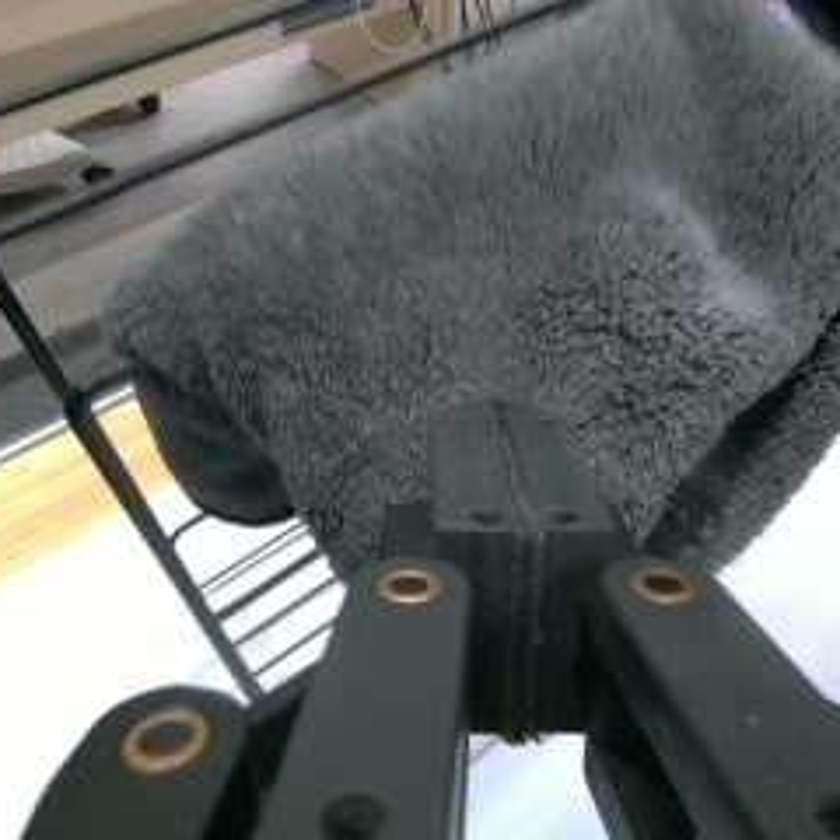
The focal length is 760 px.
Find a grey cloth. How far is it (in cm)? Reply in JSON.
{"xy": [638, 236], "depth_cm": 15.5}
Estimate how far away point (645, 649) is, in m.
0.063
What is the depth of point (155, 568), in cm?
39.9
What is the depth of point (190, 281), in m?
0.139
